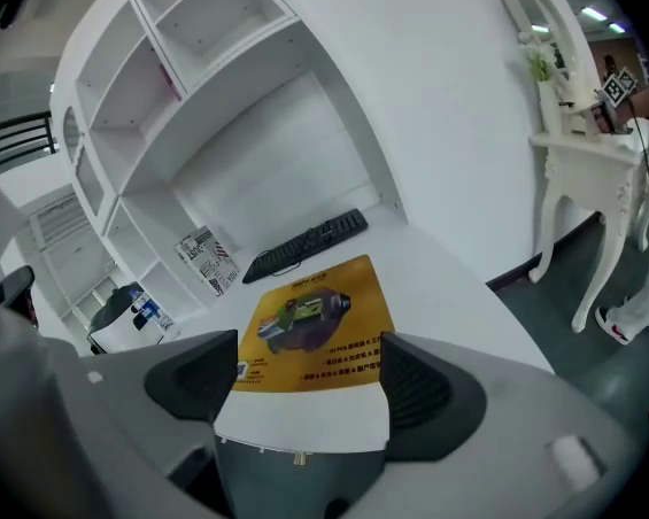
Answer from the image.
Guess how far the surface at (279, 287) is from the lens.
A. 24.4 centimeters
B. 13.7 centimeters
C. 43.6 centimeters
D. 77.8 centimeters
C
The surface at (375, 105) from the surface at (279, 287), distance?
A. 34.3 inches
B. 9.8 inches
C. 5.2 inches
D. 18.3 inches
D
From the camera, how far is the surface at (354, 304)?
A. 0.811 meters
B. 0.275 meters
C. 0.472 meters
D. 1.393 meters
B
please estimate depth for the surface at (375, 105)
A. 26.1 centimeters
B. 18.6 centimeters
A
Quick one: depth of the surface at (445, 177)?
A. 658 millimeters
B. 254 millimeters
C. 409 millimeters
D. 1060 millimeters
C
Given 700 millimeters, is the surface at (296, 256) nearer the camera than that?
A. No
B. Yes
B
